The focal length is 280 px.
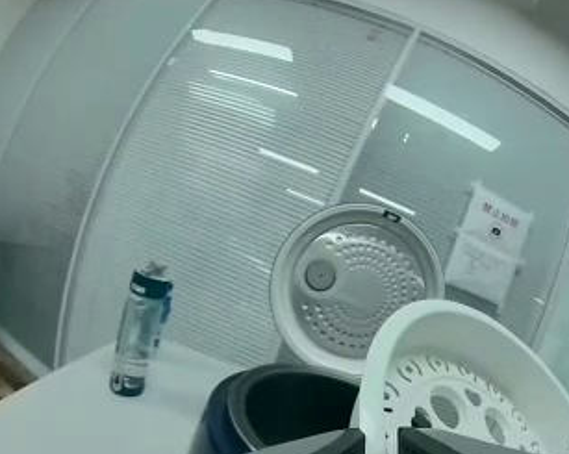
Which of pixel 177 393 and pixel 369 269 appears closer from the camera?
pixel 369 269

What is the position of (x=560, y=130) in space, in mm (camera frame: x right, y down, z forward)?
(1315, -590, 981)

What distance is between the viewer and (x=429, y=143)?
3.586 ft

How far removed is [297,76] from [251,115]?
0.27 m

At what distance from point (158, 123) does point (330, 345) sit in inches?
52.27

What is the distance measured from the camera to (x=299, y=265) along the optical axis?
40.8 centimetres

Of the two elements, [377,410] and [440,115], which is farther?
[440,115]

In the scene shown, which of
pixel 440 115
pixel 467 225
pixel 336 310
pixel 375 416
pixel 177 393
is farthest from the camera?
pixel 440 115

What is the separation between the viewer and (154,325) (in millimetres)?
519

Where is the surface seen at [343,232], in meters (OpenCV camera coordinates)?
(0.086, 0.007, 0.414)

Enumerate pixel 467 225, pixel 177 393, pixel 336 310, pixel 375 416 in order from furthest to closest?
pixel 467 225 > pixel 177 393 > pixel 336 310 > pixel 375 416

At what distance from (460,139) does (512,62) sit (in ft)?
2.04

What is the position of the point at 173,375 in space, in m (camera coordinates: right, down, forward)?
(-0.279, 0.329, 0.617)

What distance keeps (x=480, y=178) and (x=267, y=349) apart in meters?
1.16

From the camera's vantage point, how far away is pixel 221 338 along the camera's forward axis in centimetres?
110.4

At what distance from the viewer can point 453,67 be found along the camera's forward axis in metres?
1.15

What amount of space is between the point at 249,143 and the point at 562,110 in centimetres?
154.1

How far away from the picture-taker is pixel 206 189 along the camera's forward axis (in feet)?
4.01

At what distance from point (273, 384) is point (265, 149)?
3.394ft

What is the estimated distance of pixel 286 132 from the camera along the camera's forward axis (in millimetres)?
1205

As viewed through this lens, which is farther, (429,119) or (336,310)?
(429,119)

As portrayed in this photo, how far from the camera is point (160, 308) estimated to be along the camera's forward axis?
0.52 meters

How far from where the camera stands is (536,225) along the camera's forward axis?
93.2 centimetres
